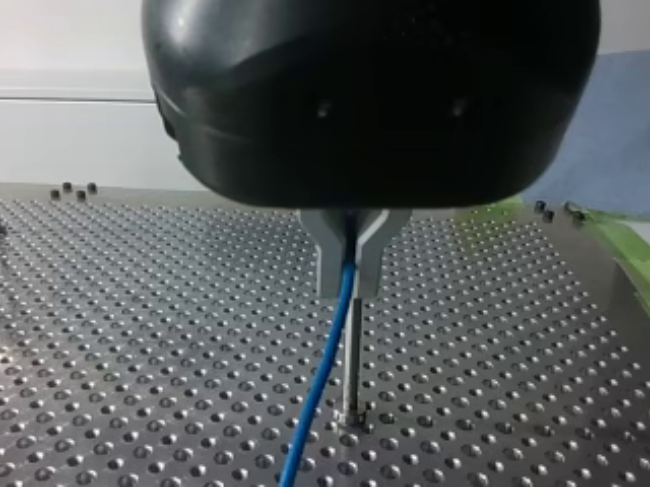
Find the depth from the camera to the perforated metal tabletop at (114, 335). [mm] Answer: 400
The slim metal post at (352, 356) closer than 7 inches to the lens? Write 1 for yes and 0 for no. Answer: 0
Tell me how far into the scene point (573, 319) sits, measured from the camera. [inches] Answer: 17
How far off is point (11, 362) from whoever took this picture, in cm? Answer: 37
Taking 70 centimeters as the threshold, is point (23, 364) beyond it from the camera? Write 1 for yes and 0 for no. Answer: 0
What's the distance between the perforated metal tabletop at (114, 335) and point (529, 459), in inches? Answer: 10
